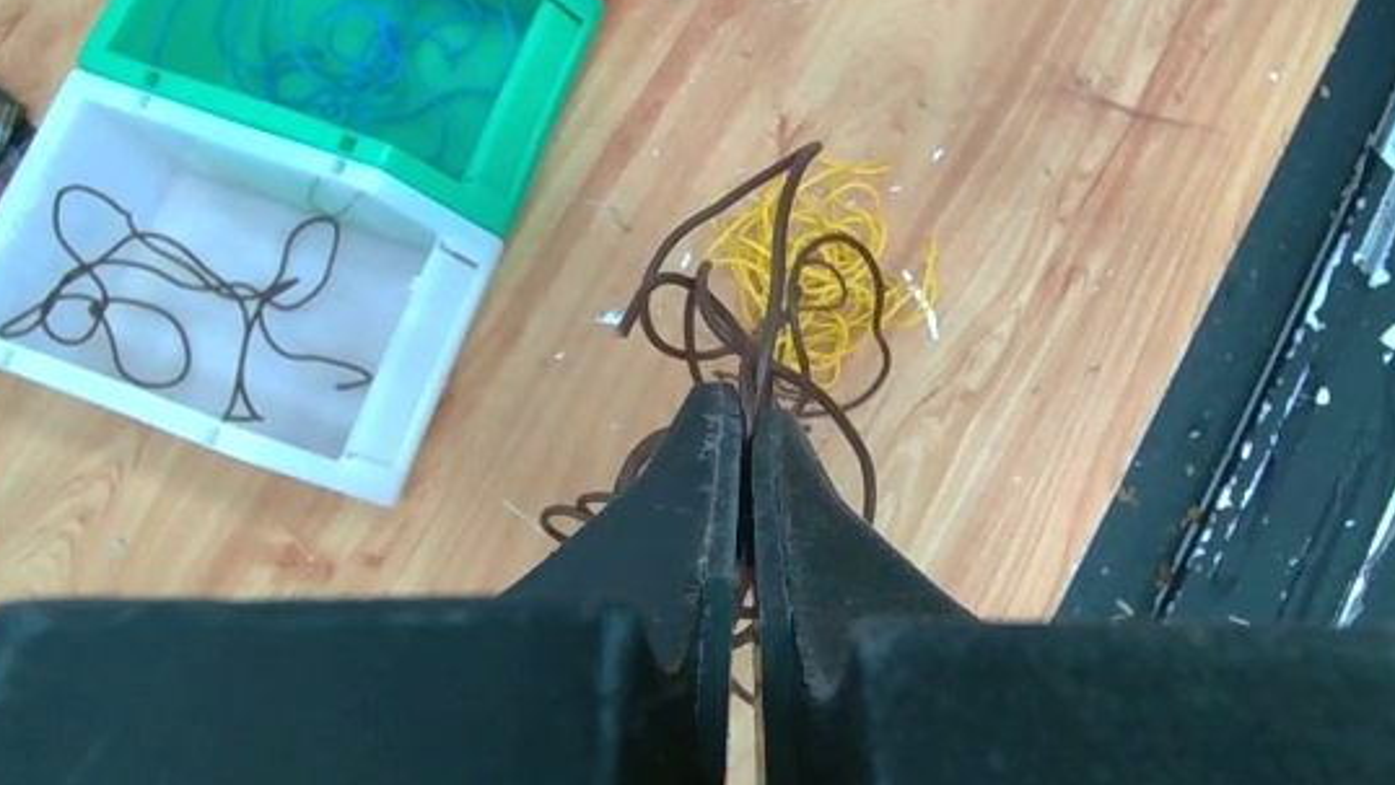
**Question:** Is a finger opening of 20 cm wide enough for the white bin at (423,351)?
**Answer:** Yes

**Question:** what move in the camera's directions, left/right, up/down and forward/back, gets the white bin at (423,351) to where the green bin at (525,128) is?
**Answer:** 3.5 cm right, 9.5 cm up, 3.2 cm forward

